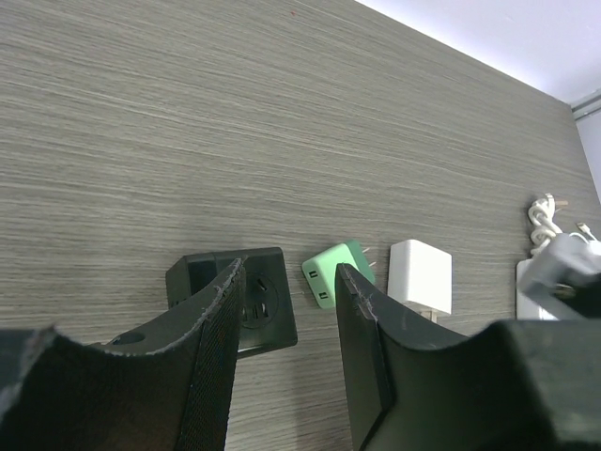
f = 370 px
From the lens, the spot at (378, 329) is about 3.3 in away.
In this photo, of the spot at (171, 81) and the spot at (2, 151), the one closer to the camera is the spot at (2, 151).
In this image, the depth of the spot at (71, 128) is roughly 9.4 in.
Along the camera's viewing axis, the spot at (280, 375) is 10.3 in out.
